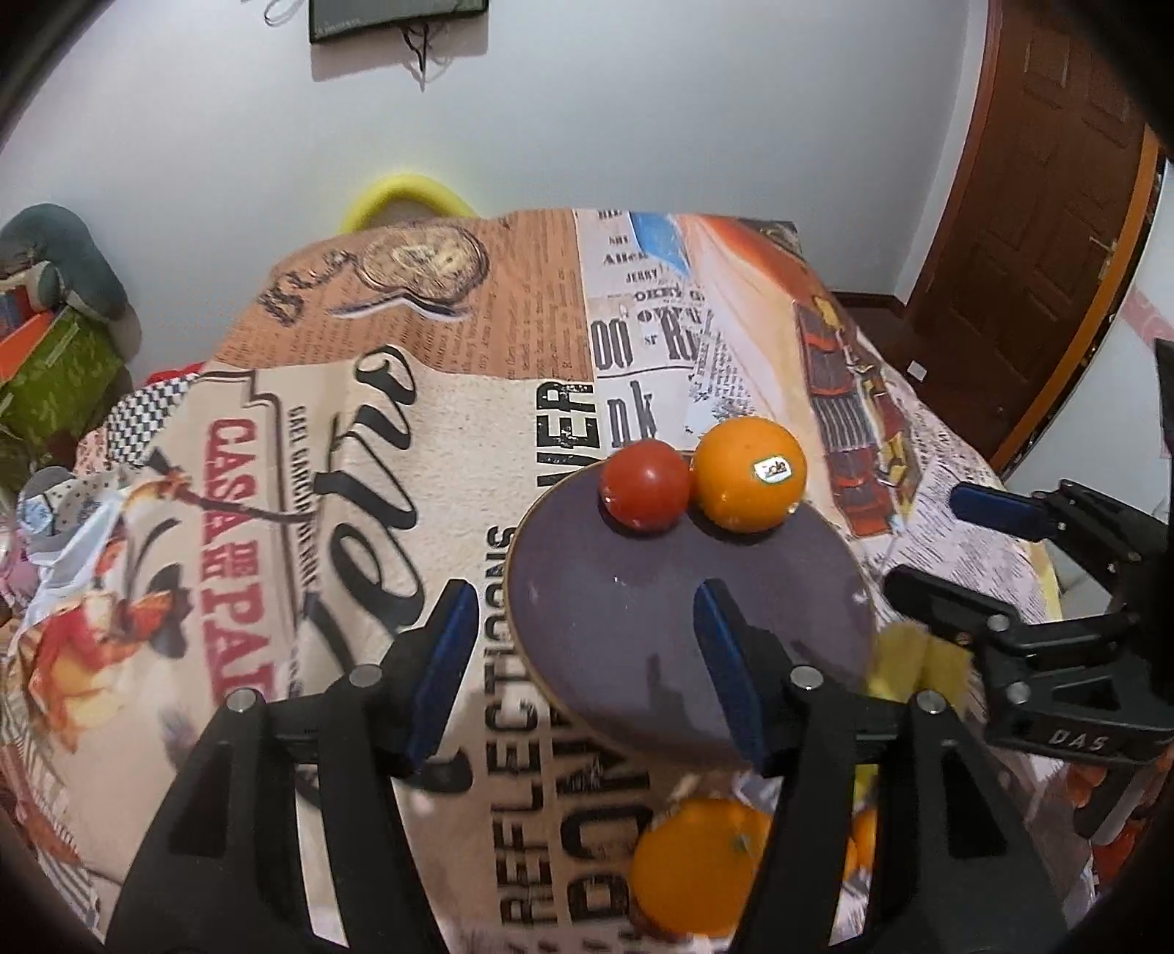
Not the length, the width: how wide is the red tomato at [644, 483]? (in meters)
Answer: Approximately 0.050 m.
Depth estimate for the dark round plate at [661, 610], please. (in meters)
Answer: Approximately 0.216 m.
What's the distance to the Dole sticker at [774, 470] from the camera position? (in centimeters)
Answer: Approximately 22.2 cm.
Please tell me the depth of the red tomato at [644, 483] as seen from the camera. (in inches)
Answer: Approximately 9.1 in.
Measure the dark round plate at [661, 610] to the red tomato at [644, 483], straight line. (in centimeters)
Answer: Approximately 6.5 cm.
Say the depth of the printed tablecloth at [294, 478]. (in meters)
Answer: Approximately 0.239 m.
